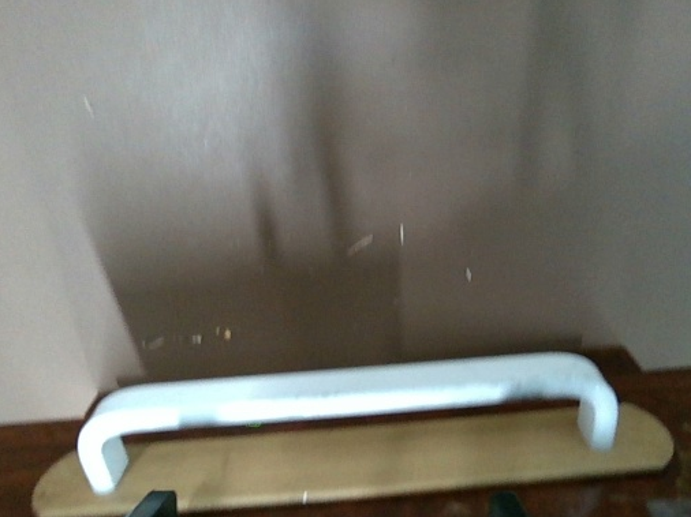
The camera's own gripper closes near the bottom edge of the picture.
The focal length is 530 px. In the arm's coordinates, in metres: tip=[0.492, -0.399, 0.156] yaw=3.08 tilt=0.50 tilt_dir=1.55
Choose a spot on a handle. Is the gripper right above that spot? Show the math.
Handle: pixel (348, 397)
Going straight down, the gripper lands at: (336, 416)
Gap right in the image ≈ 0.005 m
Gap up in the image ≈ 0.008 m
Image right, in the arm's axes = (cos(yaw), sin(yaw)) = (cos(3.08), sin(3.08)) = (-0.998, 0.062)
Image up, in the arm's axes = (-sin(yaw), cos(yaw)) = (-0.062, -0.998)
Move = gap right × image right + gap up × image up = 0.005 × (-0.998, 0.062) + 0.008 × (-0.062, -0.998) = (-0.005, -0.008) m
New position = tip + move = (0.492, -0.399) + (-0.005, -0.008) = (0.487, -0.407) m
Length of the move = √((-0.005)² + (-0.008)²) = 0.009 m
Lined up (within 0.02 m)? 0.009 < 0.02, so yes
